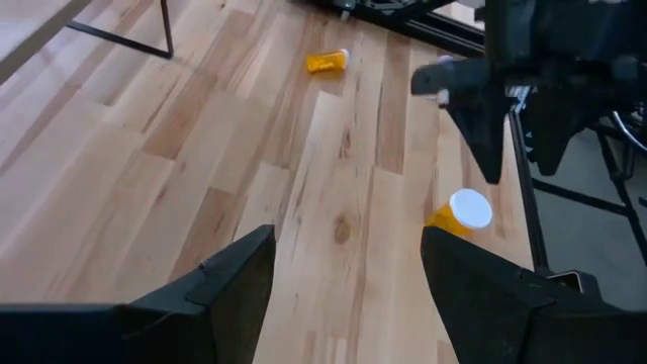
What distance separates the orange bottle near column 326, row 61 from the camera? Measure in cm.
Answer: Depth: 48.3 cm.
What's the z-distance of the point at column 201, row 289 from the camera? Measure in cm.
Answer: Somewhere near 6.4 cm.
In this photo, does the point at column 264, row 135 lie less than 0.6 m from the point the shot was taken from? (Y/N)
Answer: Y
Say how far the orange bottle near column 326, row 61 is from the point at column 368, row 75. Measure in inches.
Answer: It comes to 2.9 in.
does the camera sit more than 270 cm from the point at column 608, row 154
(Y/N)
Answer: N
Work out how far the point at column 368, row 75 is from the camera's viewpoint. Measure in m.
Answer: It's 0.513 m away.
